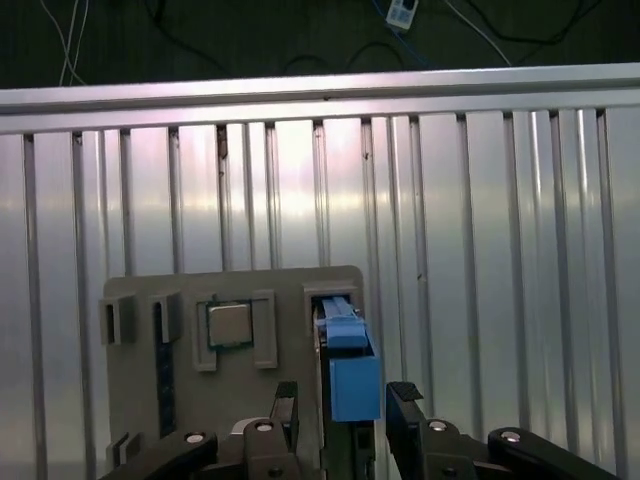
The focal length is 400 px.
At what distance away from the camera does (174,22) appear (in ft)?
3.851

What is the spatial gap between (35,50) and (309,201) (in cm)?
132.1

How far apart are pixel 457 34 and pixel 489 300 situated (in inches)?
44.07

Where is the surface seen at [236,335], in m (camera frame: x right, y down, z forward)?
(-0.064, 0.070, 0.307)

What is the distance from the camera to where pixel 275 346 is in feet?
1.008

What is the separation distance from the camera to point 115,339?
11.52 inches

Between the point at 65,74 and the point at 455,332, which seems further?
the point at 65,74

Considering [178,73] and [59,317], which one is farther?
[178,73]

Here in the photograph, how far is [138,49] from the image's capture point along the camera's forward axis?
1174 millimetres

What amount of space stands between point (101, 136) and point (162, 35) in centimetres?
104.2

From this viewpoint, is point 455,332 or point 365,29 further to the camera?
point 365,29

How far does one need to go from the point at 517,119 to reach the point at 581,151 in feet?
0.202

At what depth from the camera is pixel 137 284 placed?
1.036ft

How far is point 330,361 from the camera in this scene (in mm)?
166

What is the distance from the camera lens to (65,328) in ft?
1.059

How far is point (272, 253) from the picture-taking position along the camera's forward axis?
0.328 m

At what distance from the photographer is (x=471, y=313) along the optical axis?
330mm

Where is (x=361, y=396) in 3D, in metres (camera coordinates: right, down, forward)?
(0.018, 0.063, 0.165)

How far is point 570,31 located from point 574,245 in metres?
1.205

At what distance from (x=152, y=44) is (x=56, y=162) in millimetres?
1040

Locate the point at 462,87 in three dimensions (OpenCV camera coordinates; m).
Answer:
(0.121, -0.133, 0.330)
